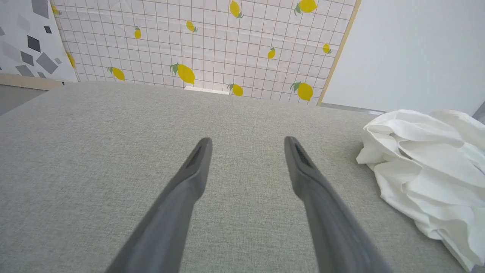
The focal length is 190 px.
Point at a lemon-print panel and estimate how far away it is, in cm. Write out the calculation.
Location: (212, 46)
Edges: (68, 52), (337, 52)
Apparent size = 337 - 68 = 269 px
Physical size ≈ 125.1 cm
Depth = focal length × physical size / apparent size = 190 × 125.1 / 269 = 88.4 cm
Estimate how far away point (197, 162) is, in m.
0.087
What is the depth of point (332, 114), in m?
0.404
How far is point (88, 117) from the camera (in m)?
0.282
